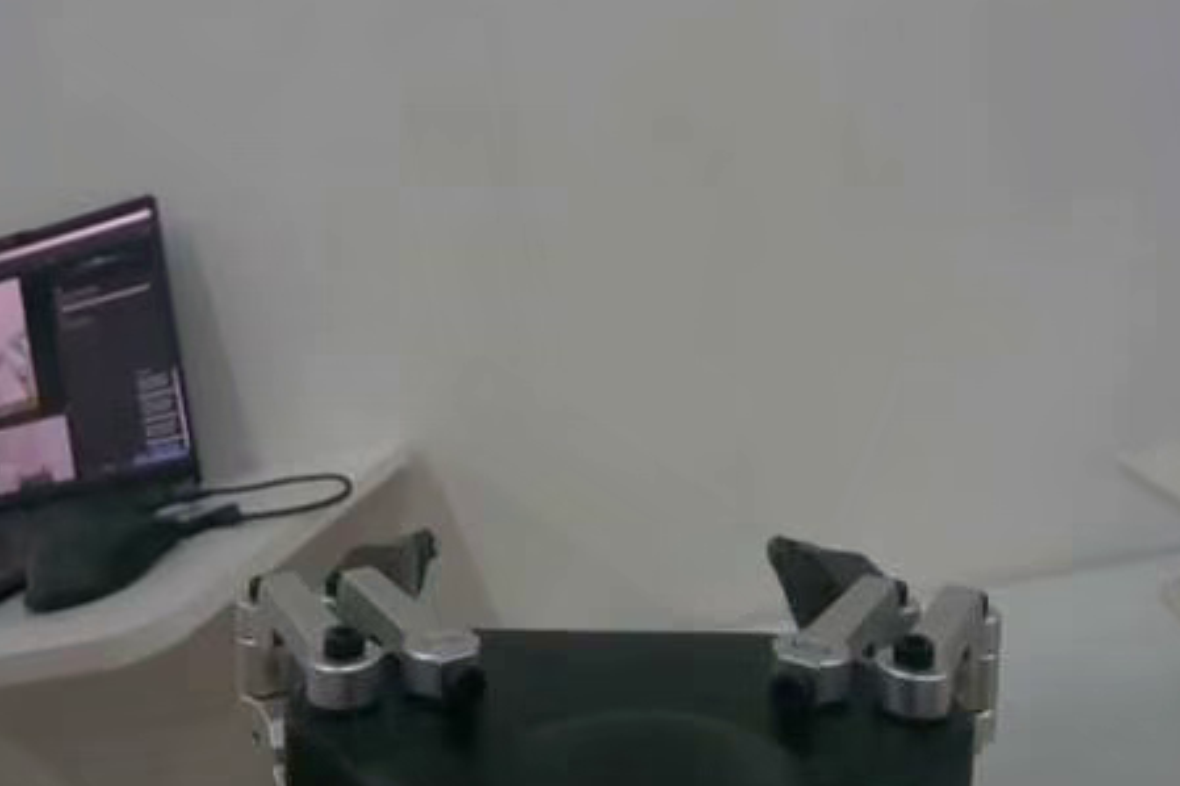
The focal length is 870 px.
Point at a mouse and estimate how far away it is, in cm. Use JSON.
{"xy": [90, 555], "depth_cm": 48.4}
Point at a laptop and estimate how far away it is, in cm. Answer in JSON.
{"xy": [17, 356], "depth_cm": 77.0}
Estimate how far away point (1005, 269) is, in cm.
62.7
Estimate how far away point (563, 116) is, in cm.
68.1
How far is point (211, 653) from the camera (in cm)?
81.4
